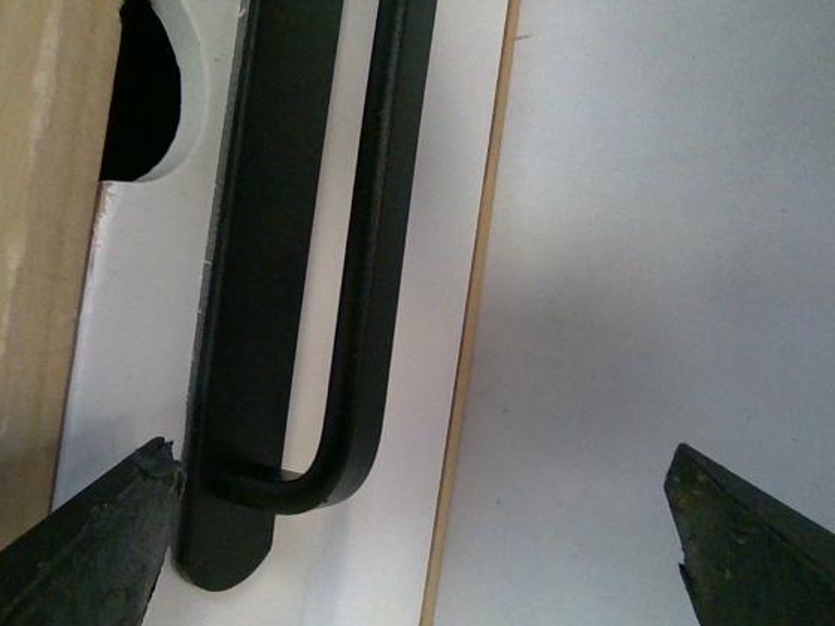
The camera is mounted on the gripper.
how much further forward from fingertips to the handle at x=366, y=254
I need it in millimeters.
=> Around 29 mm
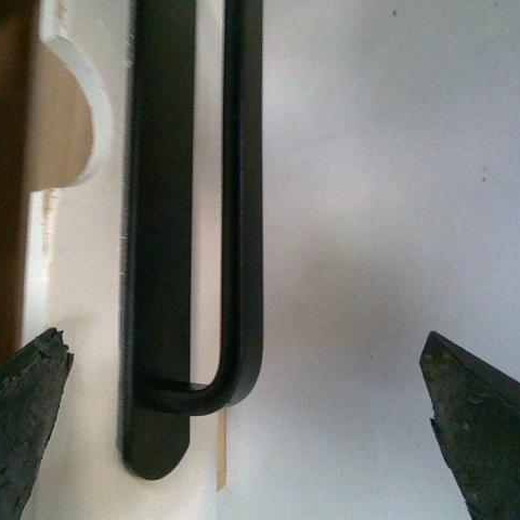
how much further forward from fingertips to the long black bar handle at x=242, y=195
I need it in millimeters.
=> Around 16 mm
